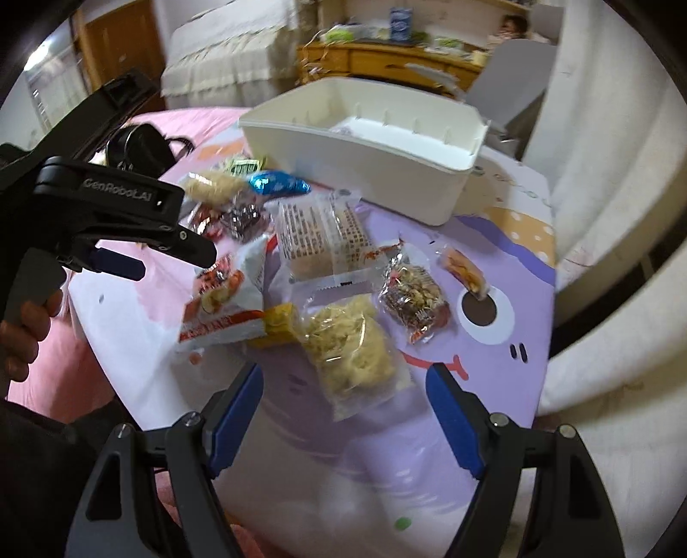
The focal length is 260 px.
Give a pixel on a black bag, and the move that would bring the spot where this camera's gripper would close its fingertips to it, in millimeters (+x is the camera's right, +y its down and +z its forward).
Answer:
(142, 146), offset (-572, -458, 357)

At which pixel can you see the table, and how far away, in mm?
[494,386], 197 mm

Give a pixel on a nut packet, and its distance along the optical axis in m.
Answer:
(412, 296), 0.213 m

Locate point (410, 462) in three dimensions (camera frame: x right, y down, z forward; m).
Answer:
(0.052, 0.131, 0.172)

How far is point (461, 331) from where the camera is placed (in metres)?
0.225

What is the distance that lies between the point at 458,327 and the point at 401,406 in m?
0.091

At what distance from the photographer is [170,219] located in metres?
0.097

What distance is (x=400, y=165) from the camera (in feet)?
0.768

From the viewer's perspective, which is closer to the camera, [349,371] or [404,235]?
[349,371]

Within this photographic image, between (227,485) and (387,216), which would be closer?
(227,485)

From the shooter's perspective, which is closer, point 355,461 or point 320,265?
point 355,461

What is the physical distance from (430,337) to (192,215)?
30.6 centimetres

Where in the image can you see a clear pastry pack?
[318, 232]

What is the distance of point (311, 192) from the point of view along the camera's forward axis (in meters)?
0.320

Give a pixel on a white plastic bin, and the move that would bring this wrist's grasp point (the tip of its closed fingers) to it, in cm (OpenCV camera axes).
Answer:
(357, 159), offset (1.3, -18.3, 12.6)

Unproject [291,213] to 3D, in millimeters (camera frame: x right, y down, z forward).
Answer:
(-50, -78, 238)

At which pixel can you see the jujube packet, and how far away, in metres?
[223,301], 0.184 metres

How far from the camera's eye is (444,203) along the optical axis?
245mm

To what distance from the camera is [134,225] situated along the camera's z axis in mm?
88

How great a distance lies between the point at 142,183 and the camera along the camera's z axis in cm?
8.1

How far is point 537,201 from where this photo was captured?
325 mm

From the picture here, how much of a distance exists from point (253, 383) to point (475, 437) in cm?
8.9

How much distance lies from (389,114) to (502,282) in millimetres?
363
